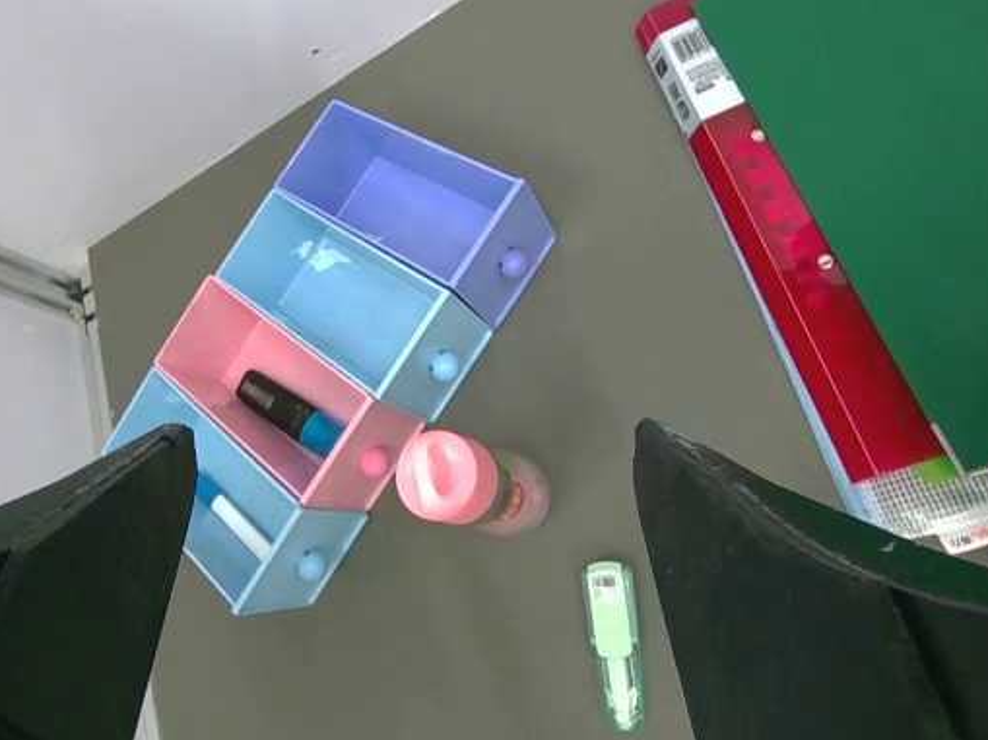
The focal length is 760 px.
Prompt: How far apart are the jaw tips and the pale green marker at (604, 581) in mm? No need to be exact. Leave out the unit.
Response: 305

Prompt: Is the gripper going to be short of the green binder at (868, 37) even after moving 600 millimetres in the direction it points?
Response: no

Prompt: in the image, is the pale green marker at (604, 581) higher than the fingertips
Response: no

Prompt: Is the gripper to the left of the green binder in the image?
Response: yes

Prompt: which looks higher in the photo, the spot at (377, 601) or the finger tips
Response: the finger tips

